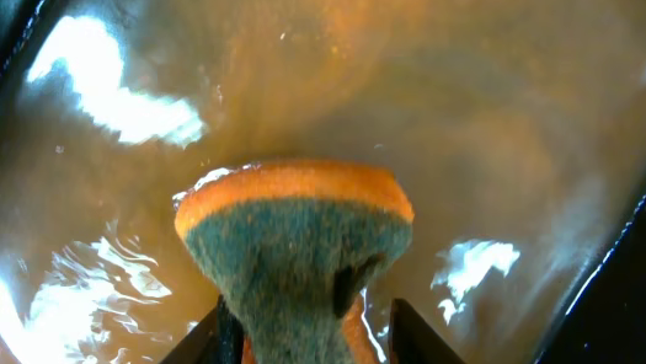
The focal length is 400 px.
Question: Nearer to camera: the surface at 259,148, or the surface at 596,214?
Answer: the surface at 259,148

Question: depth of the surface at 505,328
Use m.
Answer: approximately 0.131 m

Question: Less than 0.057 m between the lens and the surface at 574,124? (Y/N)
Answer: N

Question: Camera distance of the surface at 506,182? Use m.
Answer: approximately 0.122 m

Question: Please tell me the depth of the surface at 578,362 as seen from the camera. Use m.
Answer: approximately 0.124 m

